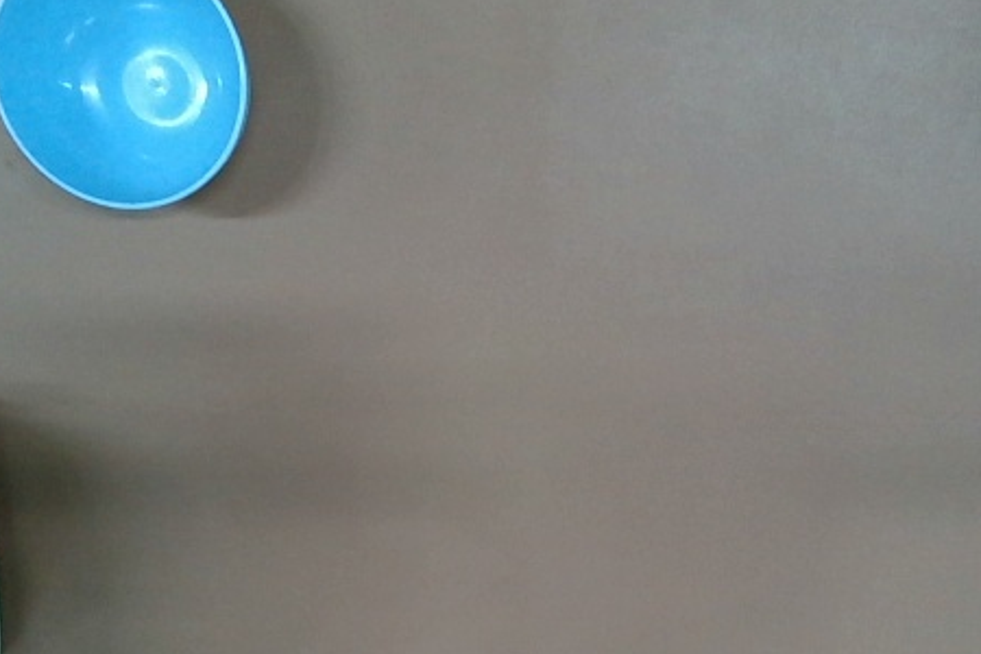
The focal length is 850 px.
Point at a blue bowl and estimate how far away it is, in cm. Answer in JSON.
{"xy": [116, 59], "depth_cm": 49.0}
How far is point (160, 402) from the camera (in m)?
0.555
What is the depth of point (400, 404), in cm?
55.2
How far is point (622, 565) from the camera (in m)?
0.583
